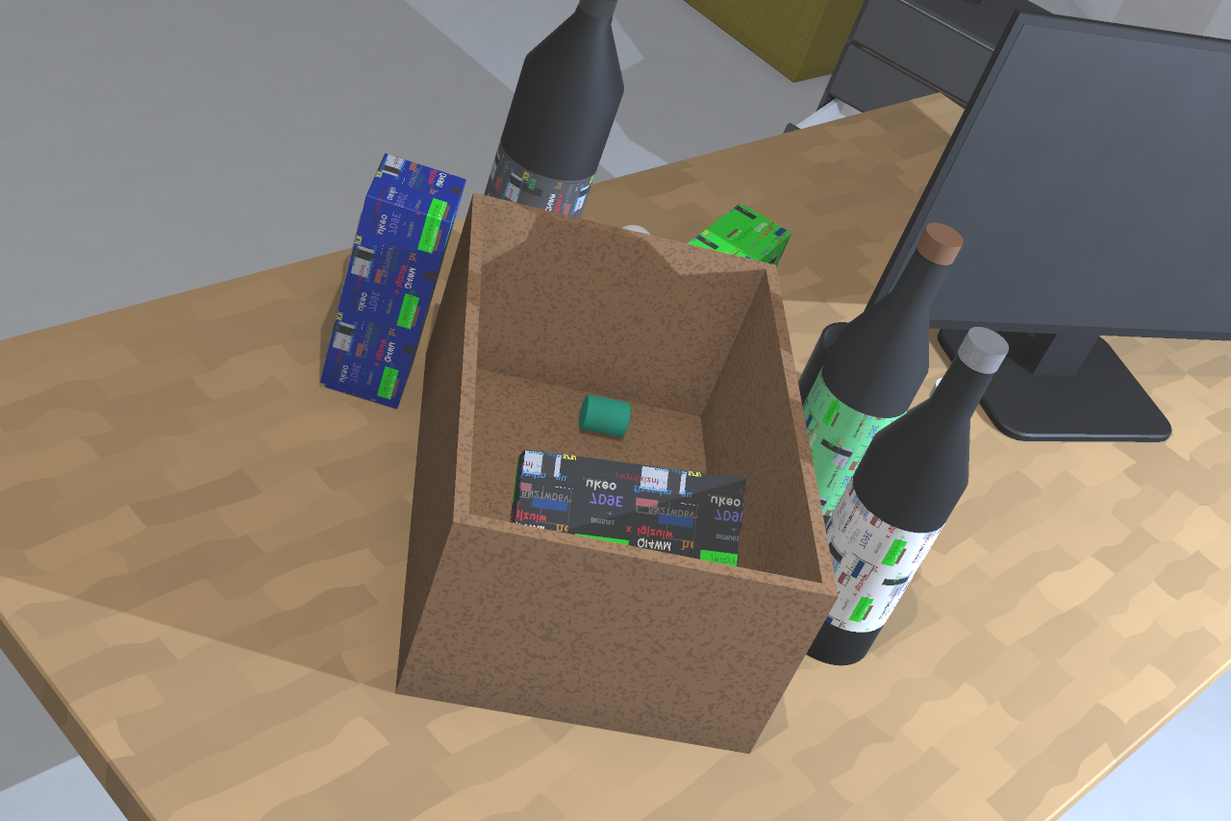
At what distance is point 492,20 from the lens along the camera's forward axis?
3.468 metres

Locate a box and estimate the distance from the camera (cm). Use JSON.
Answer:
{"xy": [390, 280], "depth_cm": 126.8}

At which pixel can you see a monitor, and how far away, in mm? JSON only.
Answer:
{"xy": [1083, 218], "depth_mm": 1513}

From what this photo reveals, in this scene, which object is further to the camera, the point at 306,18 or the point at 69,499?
the point at 306,18

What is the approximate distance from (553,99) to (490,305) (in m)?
0.178

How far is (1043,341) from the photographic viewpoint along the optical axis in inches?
65.00

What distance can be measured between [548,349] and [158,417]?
1.097ft

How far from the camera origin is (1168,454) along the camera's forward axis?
165.0cm

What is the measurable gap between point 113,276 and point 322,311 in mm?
1176

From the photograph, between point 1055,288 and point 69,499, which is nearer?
point 69,499

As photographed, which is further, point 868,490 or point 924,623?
point 924,623

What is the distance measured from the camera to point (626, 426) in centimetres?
138.2

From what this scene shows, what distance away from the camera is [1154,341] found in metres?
1.816

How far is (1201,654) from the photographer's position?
4.667 ft

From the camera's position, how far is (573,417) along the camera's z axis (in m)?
1.403

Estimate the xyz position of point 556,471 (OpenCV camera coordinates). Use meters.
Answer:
(-0.041, 0.043, 1.140)

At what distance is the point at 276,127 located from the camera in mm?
2909

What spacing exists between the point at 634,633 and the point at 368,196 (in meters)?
0.390

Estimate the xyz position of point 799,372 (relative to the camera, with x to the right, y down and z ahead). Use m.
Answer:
(0.176, -0.036, 1.562)
